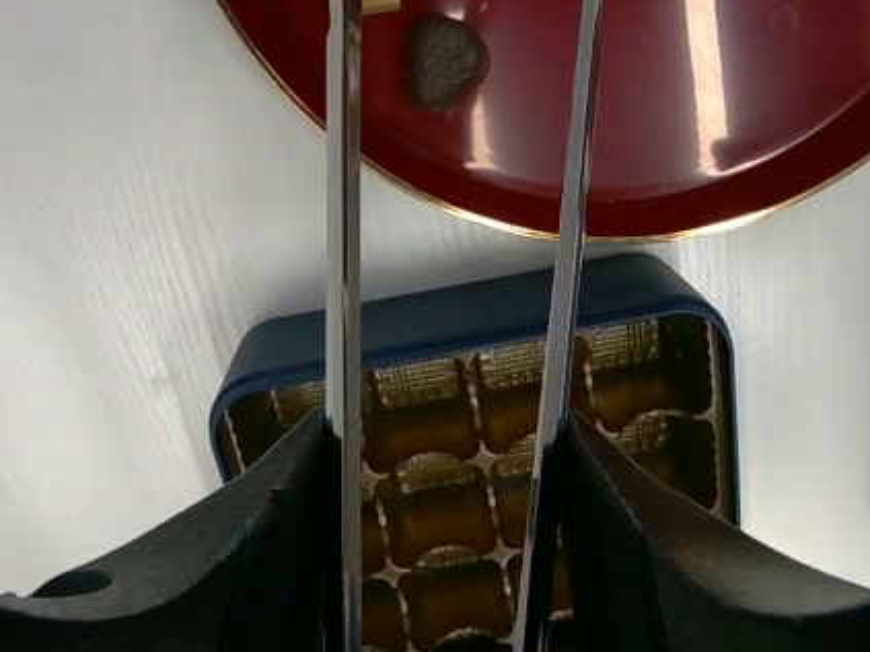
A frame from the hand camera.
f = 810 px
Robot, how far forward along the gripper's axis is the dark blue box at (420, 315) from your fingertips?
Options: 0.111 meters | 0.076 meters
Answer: 0.111 meters
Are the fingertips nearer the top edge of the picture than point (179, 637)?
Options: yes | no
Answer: yes
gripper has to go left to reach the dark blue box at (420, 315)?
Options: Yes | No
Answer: Yes
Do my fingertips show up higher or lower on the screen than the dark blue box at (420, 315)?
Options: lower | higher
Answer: lower
